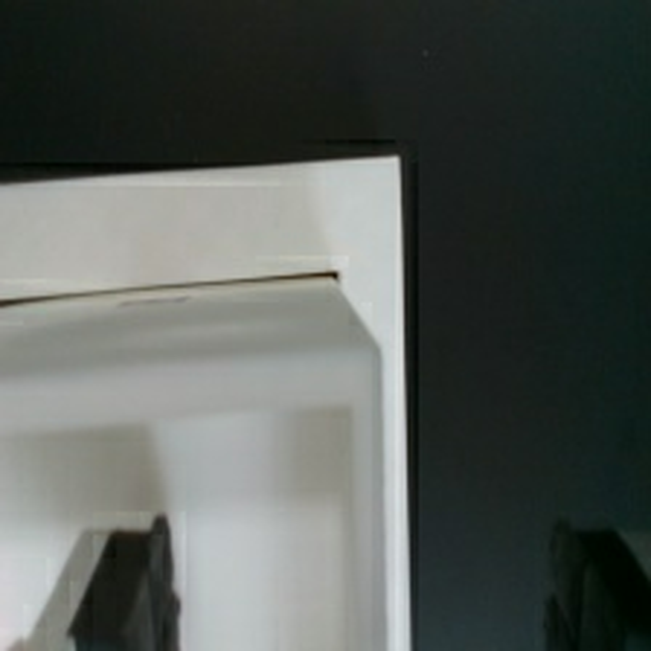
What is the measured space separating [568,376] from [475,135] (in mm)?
66

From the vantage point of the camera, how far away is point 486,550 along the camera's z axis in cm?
18.7

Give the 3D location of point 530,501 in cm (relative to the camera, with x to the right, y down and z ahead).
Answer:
(8.1, 4.1, 18.7)

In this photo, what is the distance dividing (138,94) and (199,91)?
22 mm

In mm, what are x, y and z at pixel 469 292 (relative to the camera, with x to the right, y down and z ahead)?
(55, -6, 182)

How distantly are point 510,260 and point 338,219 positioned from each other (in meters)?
0.076

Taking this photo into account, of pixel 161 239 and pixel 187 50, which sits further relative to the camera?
pixel 187 50

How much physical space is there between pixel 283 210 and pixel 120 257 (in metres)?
0.052

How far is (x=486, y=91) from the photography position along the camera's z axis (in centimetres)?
17.8

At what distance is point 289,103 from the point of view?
175mm

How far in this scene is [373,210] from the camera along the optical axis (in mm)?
150

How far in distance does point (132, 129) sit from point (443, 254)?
12.1 centimetres

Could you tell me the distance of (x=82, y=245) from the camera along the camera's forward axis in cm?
14.4

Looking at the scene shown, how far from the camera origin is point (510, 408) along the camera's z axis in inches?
7.27

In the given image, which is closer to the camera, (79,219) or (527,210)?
(79,219)

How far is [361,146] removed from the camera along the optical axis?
0.177 m

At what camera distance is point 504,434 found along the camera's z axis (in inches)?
7.28

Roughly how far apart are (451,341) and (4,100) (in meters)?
0.177

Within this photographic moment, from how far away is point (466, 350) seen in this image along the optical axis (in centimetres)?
18.3

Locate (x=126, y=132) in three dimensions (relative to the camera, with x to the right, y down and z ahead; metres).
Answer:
(-0.076, -0.040, 0.172)

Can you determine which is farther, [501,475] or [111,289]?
[501,475]
